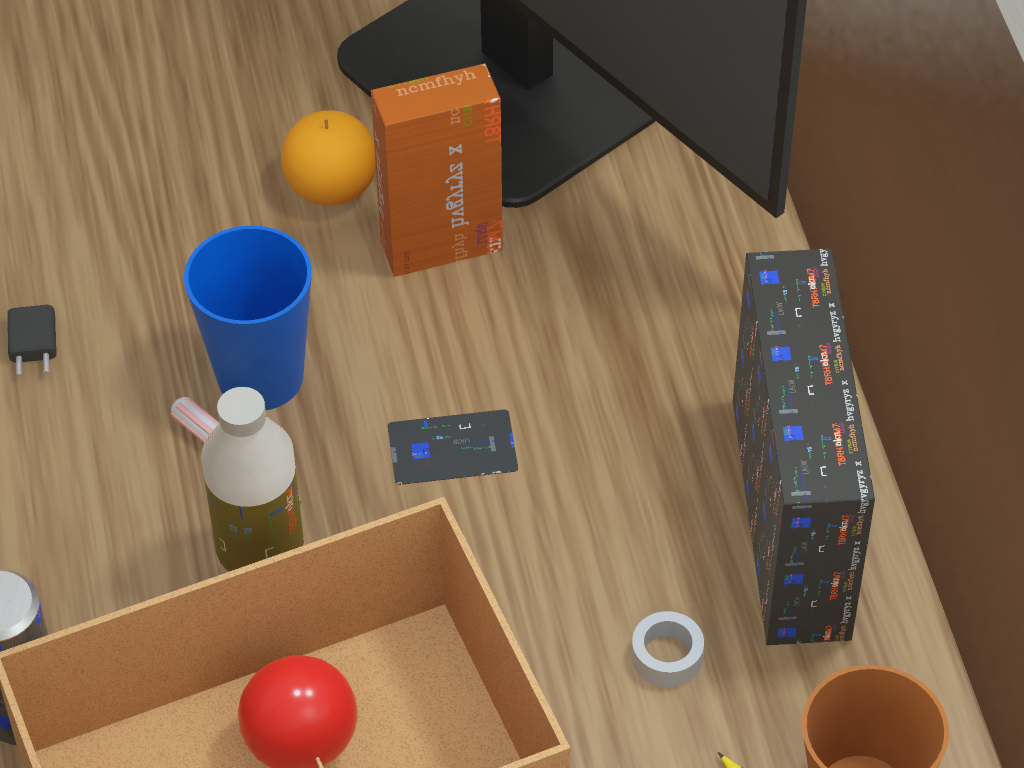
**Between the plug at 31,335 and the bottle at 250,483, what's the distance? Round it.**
0.3 metres

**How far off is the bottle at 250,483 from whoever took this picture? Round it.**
1.8 metres

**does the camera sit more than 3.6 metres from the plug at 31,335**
no

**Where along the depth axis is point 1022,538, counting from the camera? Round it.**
2.2 metres

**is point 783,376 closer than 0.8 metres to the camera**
no

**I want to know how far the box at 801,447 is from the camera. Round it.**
1.8 metres

